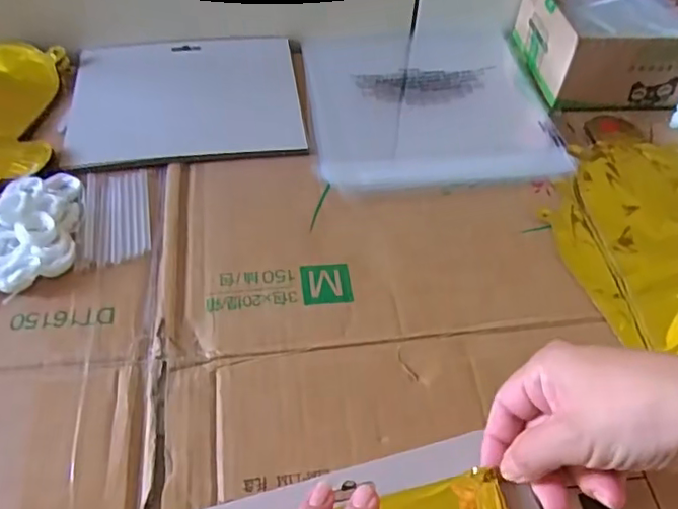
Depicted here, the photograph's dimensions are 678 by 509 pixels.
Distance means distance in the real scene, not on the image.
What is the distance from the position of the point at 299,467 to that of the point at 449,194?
0.802 feet

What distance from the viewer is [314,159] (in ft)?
1.592

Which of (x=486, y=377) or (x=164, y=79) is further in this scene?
(x=164, y=79)

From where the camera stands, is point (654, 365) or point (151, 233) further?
point (151, 233)

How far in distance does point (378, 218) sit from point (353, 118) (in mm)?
114

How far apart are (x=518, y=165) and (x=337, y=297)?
201 mm

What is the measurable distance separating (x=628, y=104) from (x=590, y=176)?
11.1 centimetres

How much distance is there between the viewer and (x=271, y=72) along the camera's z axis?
558mm

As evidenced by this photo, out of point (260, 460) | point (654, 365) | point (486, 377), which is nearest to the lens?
point (654, 365)

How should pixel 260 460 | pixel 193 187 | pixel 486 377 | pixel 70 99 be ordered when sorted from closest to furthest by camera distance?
pixel 260 460 < pixel 486 377 < pixel 193 187 < pixel 70 99

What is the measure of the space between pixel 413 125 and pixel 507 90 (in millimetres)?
105

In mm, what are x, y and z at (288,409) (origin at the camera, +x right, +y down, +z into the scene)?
(-30, 91, 352)

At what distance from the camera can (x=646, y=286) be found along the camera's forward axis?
0.412 meters

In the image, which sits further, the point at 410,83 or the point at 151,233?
the point at 410,83

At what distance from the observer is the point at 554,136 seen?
1.687 ft

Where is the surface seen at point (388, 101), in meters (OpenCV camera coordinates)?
(0.045, -0.138, 0.537)

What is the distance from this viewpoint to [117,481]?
324mm

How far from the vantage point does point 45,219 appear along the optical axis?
16.46 inches

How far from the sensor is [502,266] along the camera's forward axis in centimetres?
42.5

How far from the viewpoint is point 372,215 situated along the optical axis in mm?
454

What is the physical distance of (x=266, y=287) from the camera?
0.406 meters

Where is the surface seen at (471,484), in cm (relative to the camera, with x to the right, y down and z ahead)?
(7.2, 12.4, 32.2)

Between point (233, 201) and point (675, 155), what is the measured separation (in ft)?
1.224
